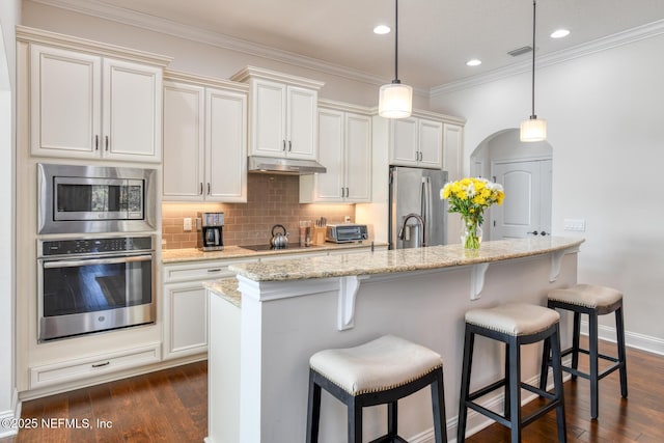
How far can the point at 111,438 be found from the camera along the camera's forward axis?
230cm

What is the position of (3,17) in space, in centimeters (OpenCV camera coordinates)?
(-159, -99, 195)

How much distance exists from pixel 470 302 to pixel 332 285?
40.4 inches

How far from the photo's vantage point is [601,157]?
13.3ft

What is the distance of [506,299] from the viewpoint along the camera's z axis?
8.53ft

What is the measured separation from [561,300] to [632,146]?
2.11 metres

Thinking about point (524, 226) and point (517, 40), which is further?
point (524, 226)

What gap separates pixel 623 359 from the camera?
9.09 ft

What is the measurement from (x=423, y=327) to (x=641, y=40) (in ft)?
12.0

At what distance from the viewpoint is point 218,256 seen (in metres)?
3.46

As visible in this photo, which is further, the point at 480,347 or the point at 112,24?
the point at 112,24

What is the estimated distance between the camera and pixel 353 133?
4664 mm

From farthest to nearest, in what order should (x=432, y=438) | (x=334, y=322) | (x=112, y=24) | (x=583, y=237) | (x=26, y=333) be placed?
(x=583, y=237) → (x=112, y=24) → (x=26, y=333) → (x=432, y=438) → (x=334, y=322)

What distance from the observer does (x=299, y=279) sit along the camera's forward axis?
1.56m

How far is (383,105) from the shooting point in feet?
7.60

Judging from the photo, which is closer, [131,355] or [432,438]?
[432,438]

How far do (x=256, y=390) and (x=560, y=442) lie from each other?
1.69 meters

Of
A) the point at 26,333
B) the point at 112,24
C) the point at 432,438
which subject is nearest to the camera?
the point at 432,438

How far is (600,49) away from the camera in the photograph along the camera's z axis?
402 cm

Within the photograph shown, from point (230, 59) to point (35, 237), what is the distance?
245cm

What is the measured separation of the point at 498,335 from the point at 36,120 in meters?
3.16

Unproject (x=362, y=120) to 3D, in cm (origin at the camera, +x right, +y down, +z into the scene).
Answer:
(36, -118, 474)

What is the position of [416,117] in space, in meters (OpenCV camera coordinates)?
(1.03, -1.26, 4.90)
